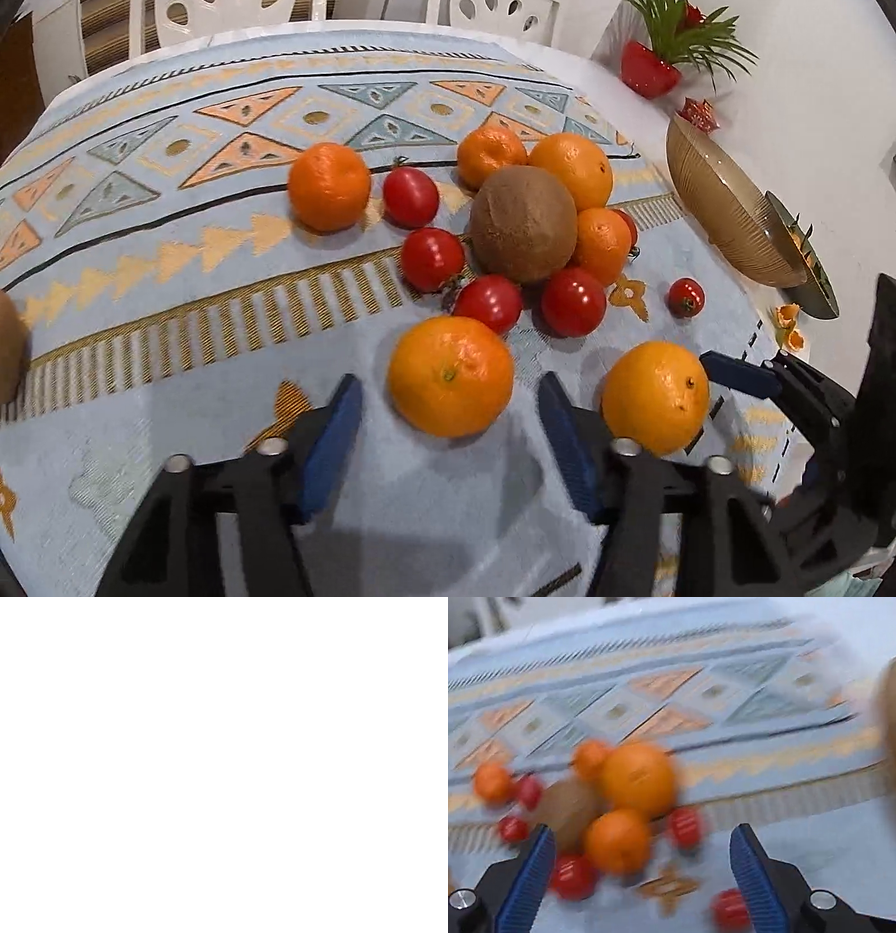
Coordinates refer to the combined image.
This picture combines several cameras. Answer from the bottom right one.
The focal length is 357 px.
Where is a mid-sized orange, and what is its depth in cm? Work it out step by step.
Pixel: (618, 840)
Opposite edges: (596, 819), (645, 866)
Size in the image = √((645 - 596)² + (866 - 819)²) = 68 px
Physical size ≈ 4.6 cm
Depth = focal length × physical size / size in the image = 357 × 4.6 / 68 = 24.1 cm
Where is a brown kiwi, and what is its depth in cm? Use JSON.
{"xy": [568, 808], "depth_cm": 24.1}
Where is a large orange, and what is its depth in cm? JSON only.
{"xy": [638, 779], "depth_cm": 24.1}
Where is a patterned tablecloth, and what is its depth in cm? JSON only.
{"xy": [617, 707], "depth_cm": 37.1}
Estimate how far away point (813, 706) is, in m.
0.308
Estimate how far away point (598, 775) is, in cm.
28.1
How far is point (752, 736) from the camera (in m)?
0.302
